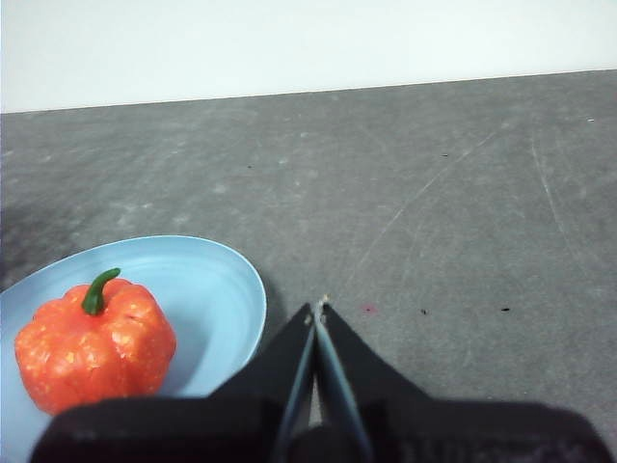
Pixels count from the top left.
1. Compute the norm of the vector from the surface at (391,258) to the surface at (376,329).
[a] 0.238 metres
[b] 0.110 metres
[c] 0.162 metres
[d] 0.075 metres
d
2. Estimate how far from the lens the surface at (391,258) is.
[a] 0.197 metres
[b] 0.587 metres
[c] 0.340 metres
[d] 0.114 metres
c
3. Which one is closer to the lens, the surface at (492,107) or the surface at (303,406), in this image?
[a] the surface at (492,107)
[b] the surface at (303,406)
b
4. what is distance of the surface at (105,165) to the camera
[a] 0.546 metres
[b] 0.206 metres
[c] 0.336 metres
a
5. Between the surface at (273,111) and the surface at (376,329), which is at greater depth?
[a] the surface at (376,329)
[b] the surface at (273,111)
b
6. What's the depth to the surface at (84,211)?
[a] 1.530 metres
[b] 2.824 metres
[c] 0.449 metres
[d] 0.829 metres
c
7. Could you work out the distance between the surface at (273,111) and the surface at (105,165)?
[a] 0.252 metres
[b] 0.159 metres
a
8. Based on this photo, what's the distance between the surface at (303,406) and the surface at (84,211)?
[a] 0.424 metres
[b] 0.645 metres
[c] 0.980 metres
a
